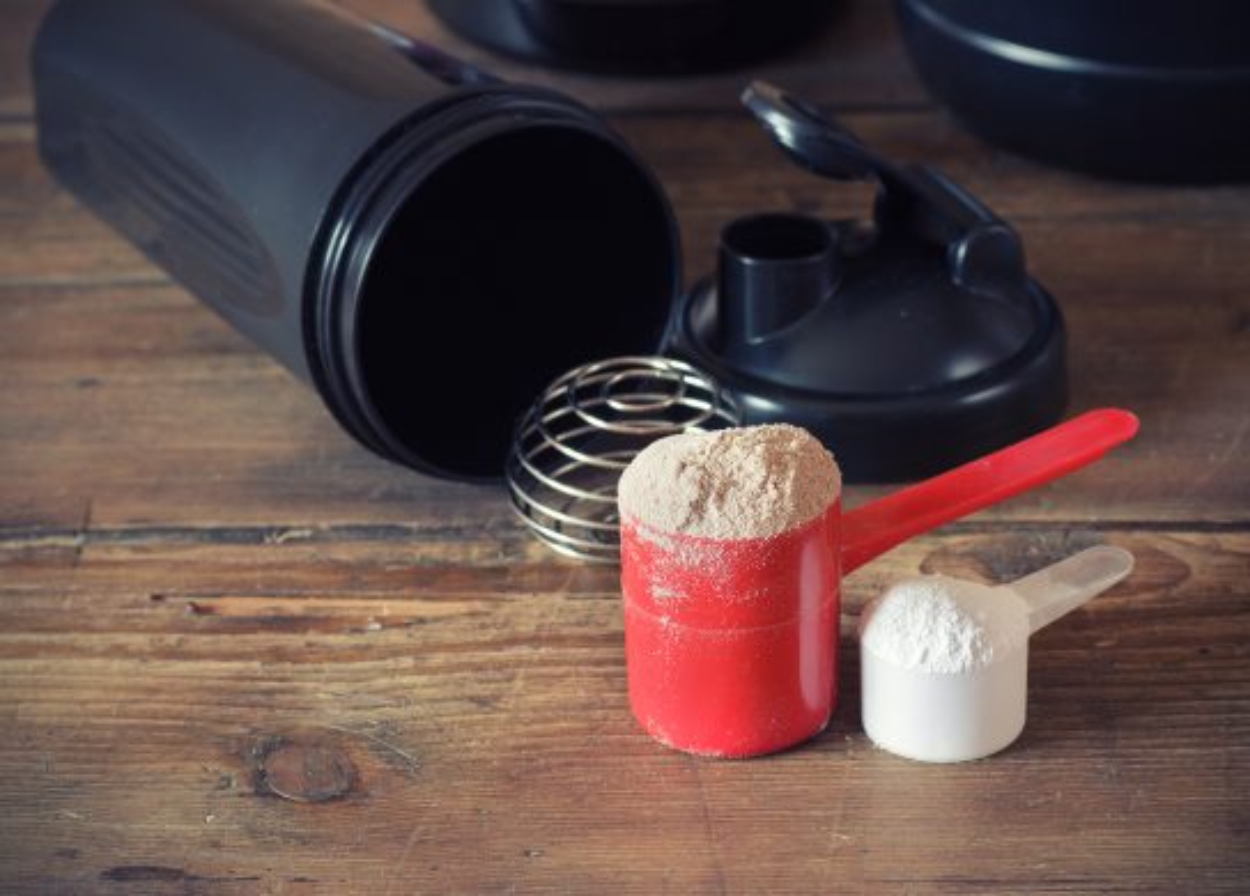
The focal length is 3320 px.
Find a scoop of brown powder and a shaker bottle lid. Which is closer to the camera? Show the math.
Scoop of brown powder: at (731, 483), depth ≈ 70.8 cm
Shaker bottle lid: at (876, 313), depth ≈ 84.4 cm
Depths: 70.8 < 84.4
Closer to the camera: scoop of brown powder
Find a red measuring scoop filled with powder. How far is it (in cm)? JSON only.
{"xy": [775, 570], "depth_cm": 71.0}
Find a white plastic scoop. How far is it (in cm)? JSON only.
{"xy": [963, 655], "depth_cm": 71.8}
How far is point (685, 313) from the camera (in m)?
0.879
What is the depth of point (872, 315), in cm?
84.3
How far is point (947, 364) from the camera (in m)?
0.841
